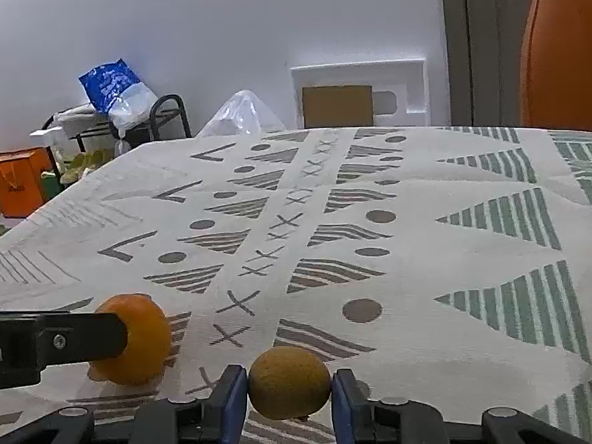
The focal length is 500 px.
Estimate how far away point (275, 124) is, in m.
1.662
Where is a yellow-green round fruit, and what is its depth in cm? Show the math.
Position in the image: (287, 379)
Opposite edges: (289, 346), (289, 418)
Size in the image = 418 − 346 = 72 px
Physical size ≈ 2.0 cm
Depth = focal length × physical size / size in the image = 500 × 2.0 / 72 = 13.9 cm
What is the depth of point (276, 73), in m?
1.696
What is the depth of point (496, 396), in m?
0.184
